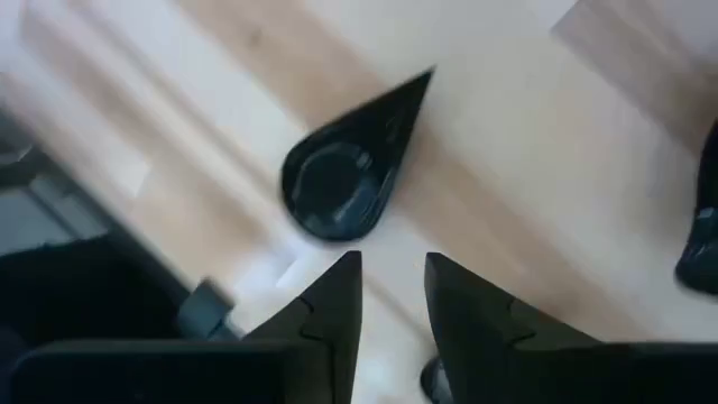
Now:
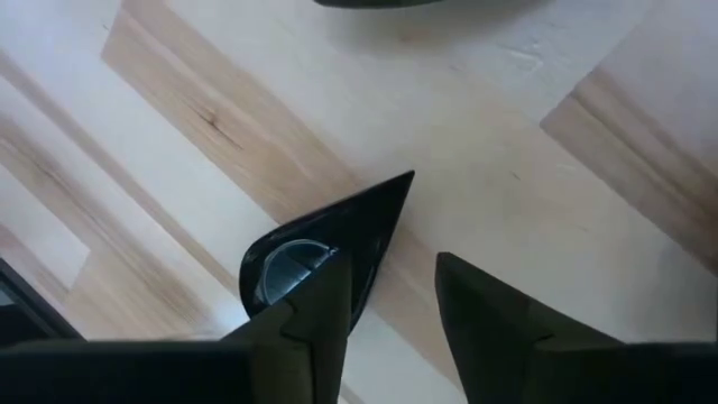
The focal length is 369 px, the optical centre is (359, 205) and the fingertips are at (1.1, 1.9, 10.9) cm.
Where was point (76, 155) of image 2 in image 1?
[137, 78]
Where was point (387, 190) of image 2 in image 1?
[405, 96]
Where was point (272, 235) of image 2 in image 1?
[308, 139]
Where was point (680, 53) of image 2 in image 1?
out of view
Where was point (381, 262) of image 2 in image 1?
[401, 160]
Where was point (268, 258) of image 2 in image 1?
[305, 164]
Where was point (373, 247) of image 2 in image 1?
[393, 149]
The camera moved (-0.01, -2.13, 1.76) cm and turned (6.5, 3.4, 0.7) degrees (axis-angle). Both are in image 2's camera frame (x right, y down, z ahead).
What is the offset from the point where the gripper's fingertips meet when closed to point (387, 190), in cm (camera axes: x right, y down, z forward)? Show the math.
In image 1: (405, 96)
Lens distortion: small
With the camera's turn undone = (405, 96) rotated by (-6.5, -3.4, -0.7) degrees = (381, 140)
Disparity in y = 140 - 190 = -50 px
Pixels from centre = 140 - 205 = -65 px
Depth = (focal length * move down - pixels from centre * move ahead) / disparity = (369 * (-2.13) - (-65) * 1.76) / (-50) = (-785.97 - (-114.4)) / (-50) = -671.57 / (-50) = 13.4 cm
Right of the camera = (x - centre x) * depth / focal length = (387 - 359) * 13.4 / 369 = 1.0 cm
Down from the camera = (y - centre y) * depth / focal length = (190 - 205) * 13.4 / 369 = -0.5 cm
Offset = (right, down, depth) - fingertips = (1.0, -0.5, 13.4) - (1.1, 1.9, 10.9) = (-0.1, -2.4, 2.5) cm
Is that point where the fingertips would close? no
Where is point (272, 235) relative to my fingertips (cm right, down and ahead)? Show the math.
In image 1: (308, 139)
Lens distortion: small
With the camera's turn undone = (308, 139) rotated by (-6.5, -3.4, -0.7) degrees = (286, 182)
Disparity in y = 182 - 235 = -53 px
Pixels from centre = 182 - 205 = -23 px
Depth = (focal length * move down - pixels from centre * move ahead) / disparity = (369 * (-2.13) - (-23) * 1.76) / (-53) = (-785.97 - (-40.48)) / (-53) = -745.49 / (-53) = 14.1 cm
Right of the camera = (x - centre x) * depth / focal length = (272 - 359) * 14.1 / 369 = -3.3 cm
Down from the camera = (y - centre y) * depth / focal length = (235 - 205) * 14.1 / 369 = 1.1 cm
Offset = (right, down, depth) - fingertips = (-3.3, 1.1, 14.1) - (1.1, 1.9, 10.9) = (-4.4, -0.8, 3.2) cm
Is that point where the fingertips would close? no
